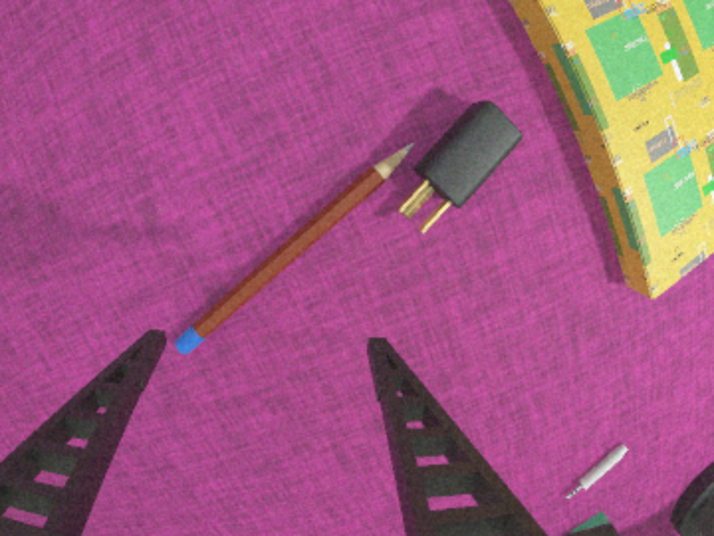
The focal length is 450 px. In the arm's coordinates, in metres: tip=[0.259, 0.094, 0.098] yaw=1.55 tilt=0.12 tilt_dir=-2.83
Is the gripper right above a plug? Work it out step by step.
Plug: pixel (463, 159)
Where the gripper would land: (286, 264)
Gap right in the image ~ 0.069 m
Gap up in the image ~ 0.051 m
Image right, in the arm's axes = (cos(yaw), sin(yaw)) = (cos(1.55), sin(1.55)) = (0.021, 1.000)
Image up, in the arm's axes = (-sin(yaw), cos(yaw)) = (-1.000, 0.021)
Move = gap right * image right + gap up * image up = 0.069 * (0.021, 1.000) + 0.051 * (-1.000, 0.021) = (-0.050, 0.070) m
Target = tip + move = (0.259, 0.094) + (-0.050, 0.070) = (0.209, 0.164) m
Length of the move = sqrt((-0.050)**2 + 0.070**2) = 0.086 m
Lined up (within 0.02 m)? 0.086 >= 0.02, so no
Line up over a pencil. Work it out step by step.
Pencil: pixel (290, 251)
Where the gripper would land: (286, 264)
Gap right in the image ~ 0.001 m
Gap up in the image ~ 0.007 m
Image right, in the arm's axes = (cos(yaw), sin(yaw)) = (cos(1.55), sin(1.55)) = (0.021, 1.000)
Image up, in the arm's axes = (-sin(yaw), cos(yaw)) = (-1.000, 0.021)
Move = gap right * image right + gap up * image up = 0.001 * (0.021, 1.000) + 0.007 * (-1.000, 0.021) = (-0.007, 0.001) m
Target = tip + move = (0.259, 0.094) + (-0.007, 0.001) = (0.252, 0.095) m
Length of the move = sqrt((-0.007)**2 + 0.001**2) = 0.007 m
Lined up before moving (within 0.02 m)? 0.007 < 0.02, so yes
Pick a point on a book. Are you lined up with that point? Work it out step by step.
Book: pixel (643, 58)
Where the gripper would land: (286, 264)
Gap right in the image ~ 0.158 m
Gap up in the image ~ 0.108 m
Image right, in the arm's axes = (cos(yaw), sin(yaw)) = (cos(1.55), sin(1.55)) = (0.021, 1.000)
Image up, in the arm's axes = (-sin(yaw), cos(yaw)) = (-1.000, 0.021)
Move = gap right * image right + gap up * image up = 0.158 * (0.021, 1.000) + 0.108 * (-1.000, 0.021) = (-0.105, 0.160) m
Target = tip + move = (0.259, 0.094) + (-0.105, 0.160) = (0.154, 0.254) m
Length of the move = sqrt((-0.105)**2 + 0.160**2) = 0.191 m
Lined up (within 0.02 m)? 0.191 >= 0.02, so no
